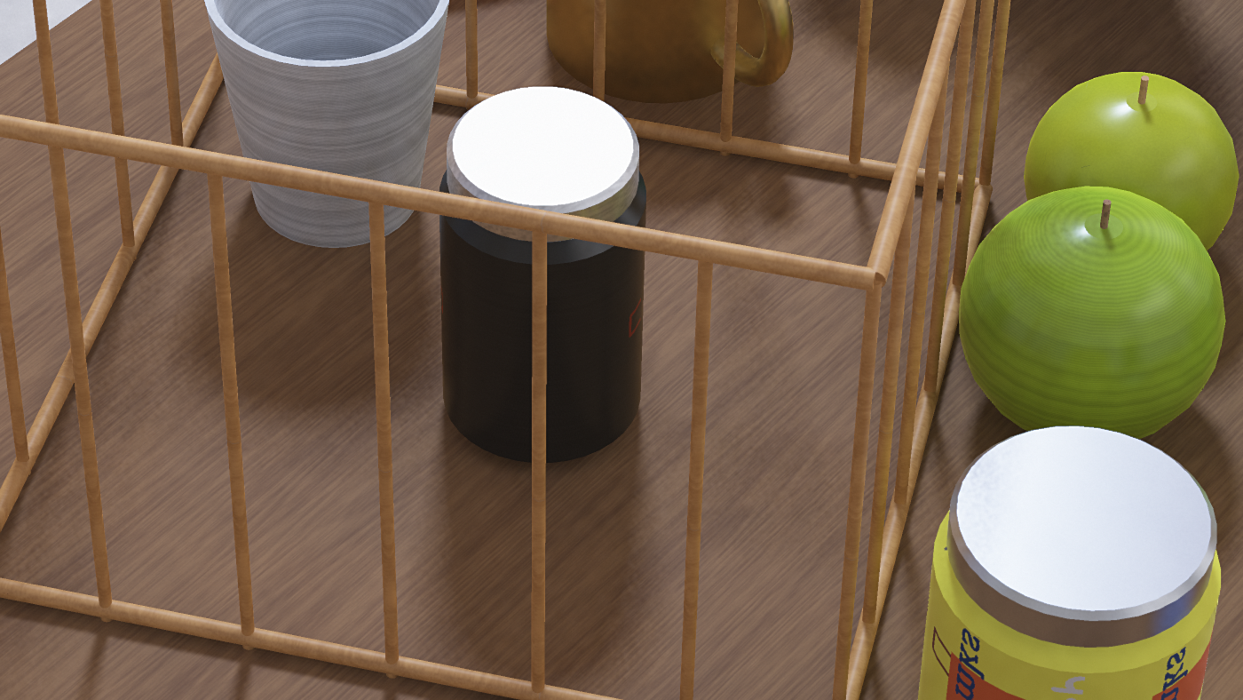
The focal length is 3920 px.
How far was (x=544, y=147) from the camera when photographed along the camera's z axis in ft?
3.92

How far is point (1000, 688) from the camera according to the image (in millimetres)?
1100

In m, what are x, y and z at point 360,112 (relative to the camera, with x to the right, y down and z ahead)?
(-0.085, -0.077, 1.275)

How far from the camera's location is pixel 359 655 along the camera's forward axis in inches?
46.68

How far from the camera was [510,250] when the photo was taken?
118.7 cm

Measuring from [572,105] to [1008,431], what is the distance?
0.18m

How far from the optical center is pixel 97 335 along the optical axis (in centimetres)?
128.9

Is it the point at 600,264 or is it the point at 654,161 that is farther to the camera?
the point at 654,161

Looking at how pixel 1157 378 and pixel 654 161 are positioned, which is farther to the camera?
pixel 654 161

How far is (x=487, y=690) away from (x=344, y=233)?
206mm

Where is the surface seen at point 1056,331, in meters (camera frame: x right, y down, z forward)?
(0.134, -0.006, 1.213)

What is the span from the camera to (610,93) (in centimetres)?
138.4

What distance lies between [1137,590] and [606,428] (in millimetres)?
226

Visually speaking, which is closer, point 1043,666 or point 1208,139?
point 1043,666

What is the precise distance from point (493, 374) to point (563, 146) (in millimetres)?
79

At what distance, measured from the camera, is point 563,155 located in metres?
1.19

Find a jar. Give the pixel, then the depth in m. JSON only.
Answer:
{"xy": [584, 278], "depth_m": 1.194}

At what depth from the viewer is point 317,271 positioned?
1317 millimetres
